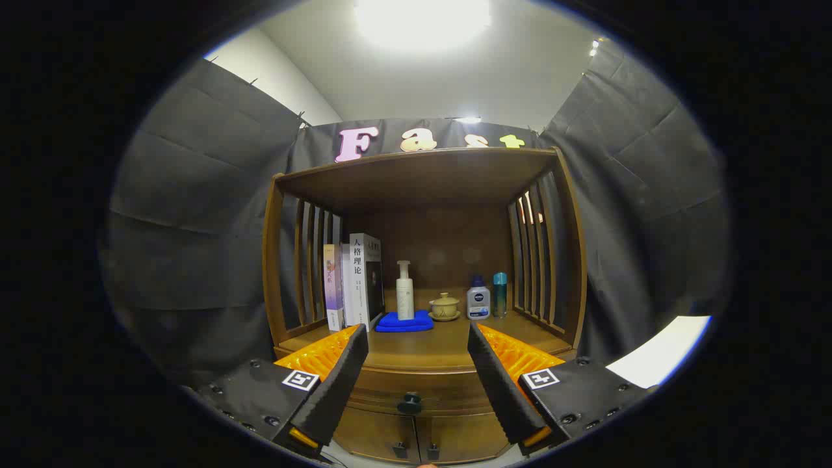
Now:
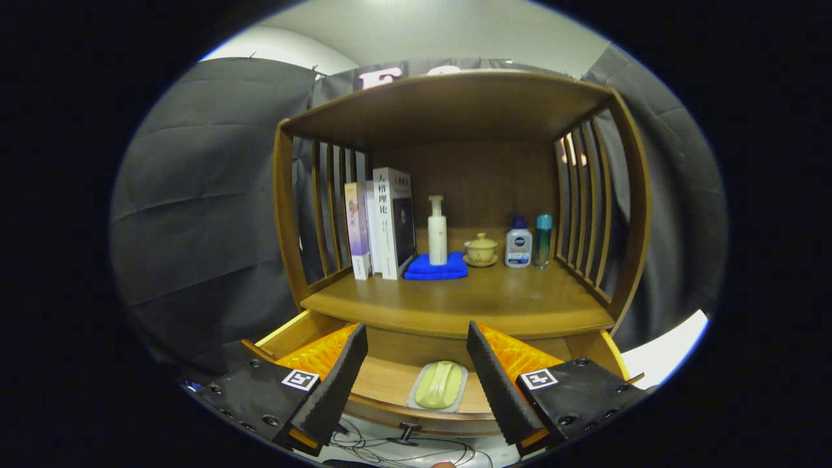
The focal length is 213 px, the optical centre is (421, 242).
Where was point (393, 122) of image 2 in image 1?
[370, 191]
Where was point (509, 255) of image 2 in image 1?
[470, 309]
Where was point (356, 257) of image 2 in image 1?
[331, 311]
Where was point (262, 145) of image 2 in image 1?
[245, 190]
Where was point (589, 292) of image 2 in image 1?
[545, 329]
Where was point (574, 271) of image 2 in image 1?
[531, 316]
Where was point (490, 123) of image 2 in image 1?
[452, 194]
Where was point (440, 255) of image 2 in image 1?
[407, 312]
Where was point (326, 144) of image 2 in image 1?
[309, 204]
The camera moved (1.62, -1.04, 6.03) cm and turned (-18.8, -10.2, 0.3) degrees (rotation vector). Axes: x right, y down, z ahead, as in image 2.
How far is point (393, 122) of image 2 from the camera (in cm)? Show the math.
In image 1: (370, 191)
Lens distortion: too large to triangulate
Estimated depth ~ 36.1 cm
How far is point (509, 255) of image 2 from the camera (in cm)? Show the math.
In image 1: (470, 309)
Lens distortion: too large to triangulate
Estimated depth ~ 47.2 cm
